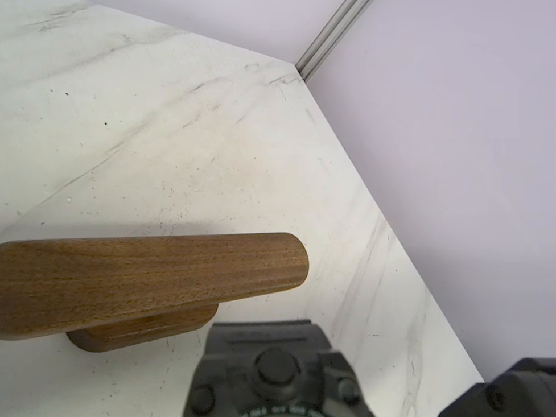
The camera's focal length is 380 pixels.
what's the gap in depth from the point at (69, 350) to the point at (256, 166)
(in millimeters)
270 mm

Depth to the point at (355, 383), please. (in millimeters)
79 mm

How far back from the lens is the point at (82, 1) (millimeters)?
496 mm

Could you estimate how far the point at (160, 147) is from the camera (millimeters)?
445 mm

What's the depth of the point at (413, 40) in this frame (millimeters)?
731 mm

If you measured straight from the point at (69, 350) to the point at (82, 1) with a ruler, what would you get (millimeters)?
415 mm

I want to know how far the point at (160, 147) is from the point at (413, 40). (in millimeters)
528 mm

